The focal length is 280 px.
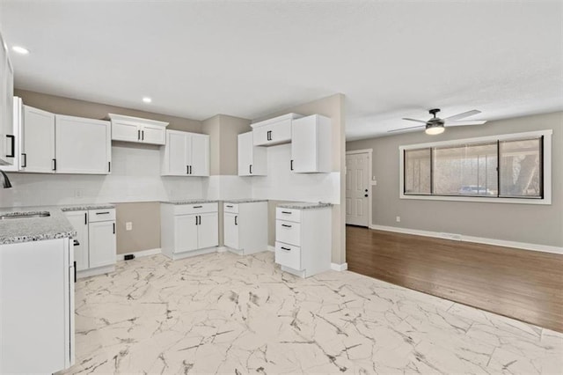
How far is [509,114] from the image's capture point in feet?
15.9

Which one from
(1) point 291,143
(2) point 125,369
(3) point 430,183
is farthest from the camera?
(3) point 430,183

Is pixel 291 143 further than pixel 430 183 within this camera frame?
No

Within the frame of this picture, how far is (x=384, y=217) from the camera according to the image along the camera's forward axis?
705 cm

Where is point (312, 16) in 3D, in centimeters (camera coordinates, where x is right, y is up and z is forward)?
(23, 127, 206)

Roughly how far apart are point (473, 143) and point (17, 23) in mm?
6767

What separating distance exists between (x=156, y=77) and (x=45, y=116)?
5.09 feet

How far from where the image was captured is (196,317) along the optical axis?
8.14ft

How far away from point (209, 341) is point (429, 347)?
164cm

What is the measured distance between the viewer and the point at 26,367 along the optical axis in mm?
1583

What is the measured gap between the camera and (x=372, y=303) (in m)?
2.77

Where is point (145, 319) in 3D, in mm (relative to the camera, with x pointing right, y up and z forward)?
(-1204, -1165, 2449)

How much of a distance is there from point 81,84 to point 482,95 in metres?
5.28

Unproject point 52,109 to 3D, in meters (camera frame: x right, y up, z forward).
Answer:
(-3.15, 1.07, 3.80)

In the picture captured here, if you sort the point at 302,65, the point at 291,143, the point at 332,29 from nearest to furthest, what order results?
the point at 332,29
the point at 302,65
the point at 291,143

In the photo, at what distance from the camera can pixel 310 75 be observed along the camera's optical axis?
3166 millimetres

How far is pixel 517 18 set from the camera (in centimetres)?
209

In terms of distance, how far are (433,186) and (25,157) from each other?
7.03 m

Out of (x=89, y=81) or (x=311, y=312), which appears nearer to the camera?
(x=311, y=312)

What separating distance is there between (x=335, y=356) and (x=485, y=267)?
3.22 meters

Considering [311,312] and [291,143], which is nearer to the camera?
[311,312]

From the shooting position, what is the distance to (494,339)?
2139 mm

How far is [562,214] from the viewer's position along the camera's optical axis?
4.61 meters
